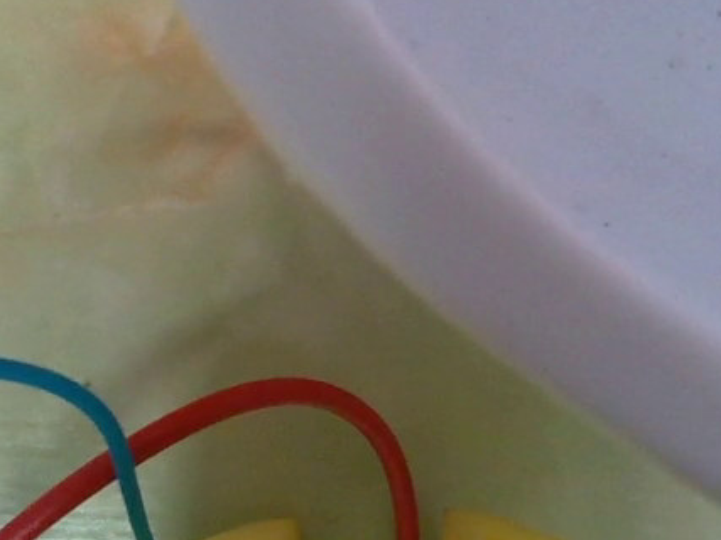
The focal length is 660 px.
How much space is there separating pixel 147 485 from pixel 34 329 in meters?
0.026

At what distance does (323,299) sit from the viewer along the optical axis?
8.9cm

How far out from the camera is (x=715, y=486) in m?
0.096

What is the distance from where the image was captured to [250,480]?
0.091 metres

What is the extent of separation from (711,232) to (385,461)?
55 mm

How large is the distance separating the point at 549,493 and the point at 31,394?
7.4cm

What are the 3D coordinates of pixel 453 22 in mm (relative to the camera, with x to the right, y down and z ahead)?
(12, -31, 84)

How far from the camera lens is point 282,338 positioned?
9.0 cm

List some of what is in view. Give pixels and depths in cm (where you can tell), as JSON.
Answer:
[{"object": "red cable", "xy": [401, 480]}, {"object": "white tray", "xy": [623, 135], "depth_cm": 8.8}]

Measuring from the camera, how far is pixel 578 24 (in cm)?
8.6

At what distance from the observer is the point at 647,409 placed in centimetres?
9.4

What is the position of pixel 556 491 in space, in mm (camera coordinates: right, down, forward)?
(28, 32, 94)

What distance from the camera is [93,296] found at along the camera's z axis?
0.087 meters

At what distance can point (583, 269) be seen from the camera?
0.298 feet

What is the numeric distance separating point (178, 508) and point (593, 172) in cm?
7.3
